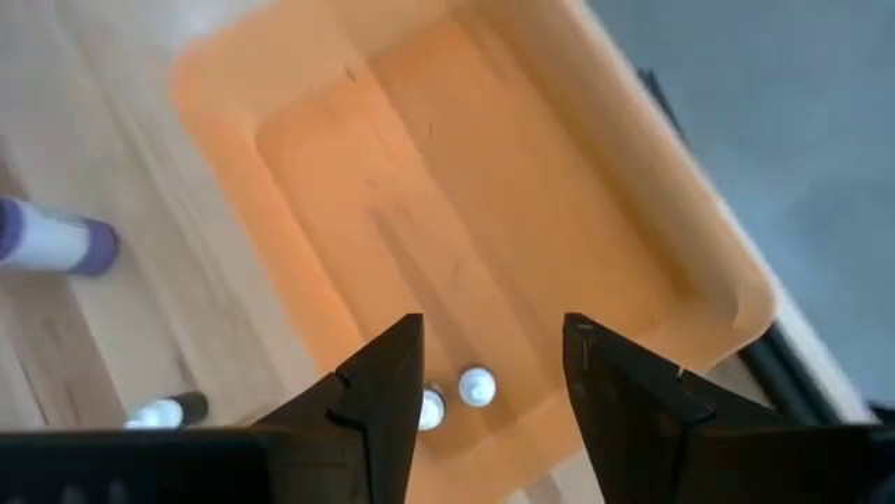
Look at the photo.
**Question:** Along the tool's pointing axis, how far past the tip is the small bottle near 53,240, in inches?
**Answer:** Around 4.8 in

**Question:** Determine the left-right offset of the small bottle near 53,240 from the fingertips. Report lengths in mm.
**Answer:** 216 mm left

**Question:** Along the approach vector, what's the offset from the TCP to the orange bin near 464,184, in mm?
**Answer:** Around 173 mm

